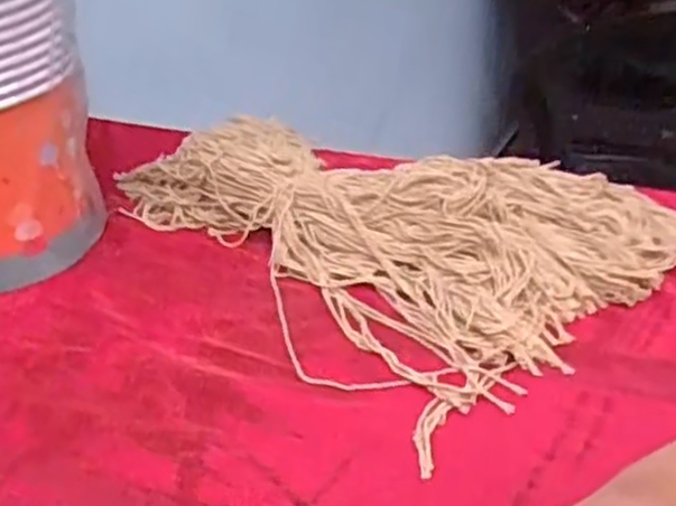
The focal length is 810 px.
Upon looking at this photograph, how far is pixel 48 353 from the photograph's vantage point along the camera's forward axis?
49.6 cm

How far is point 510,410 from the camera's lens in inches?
16.35

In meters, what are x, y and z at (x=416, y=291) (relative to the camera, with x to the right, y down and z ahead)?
(0.048, 0.024, 0.499)

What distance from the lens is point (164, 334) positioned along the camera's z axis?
50.4 centimetres

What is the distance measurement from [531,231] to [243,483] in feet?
0.80

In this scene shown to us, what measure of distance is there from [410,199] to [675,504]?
0.30 m

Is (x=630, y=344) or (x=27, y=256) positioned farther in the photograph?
(x=27, y=256)

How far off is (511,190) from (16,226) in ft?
1.09

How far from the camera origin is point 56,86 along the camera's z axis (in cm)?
53.4

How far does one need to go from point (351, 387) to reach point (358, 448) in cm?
5.1

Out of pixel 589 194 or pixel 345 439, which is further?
pixel 589 194

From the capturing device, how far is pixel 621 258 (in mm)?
493

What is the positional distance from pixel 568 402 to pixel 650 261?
130mm

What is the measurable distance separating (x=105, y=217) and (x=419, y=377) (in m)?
0.30

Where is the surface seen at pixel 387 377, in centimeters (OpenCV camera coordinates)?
(2.7, 6.8, 44.4)

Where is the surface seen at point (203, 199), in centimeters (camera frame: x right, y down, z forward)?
(-10.2, -4.0, 61.4)

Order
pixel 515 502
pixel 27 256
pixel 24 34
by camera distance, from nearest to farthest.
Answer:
pixel 515 502
pixel 24 34
pixel 27 256

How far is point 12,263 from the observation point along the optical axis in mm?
562

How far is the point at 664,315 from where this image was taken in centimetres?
46.9

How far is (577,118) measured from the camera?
6.613ft

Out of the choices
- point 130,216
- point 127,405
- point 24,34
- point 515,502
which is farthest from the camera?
point 130,216

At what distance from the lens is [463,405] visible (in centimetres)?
41.7
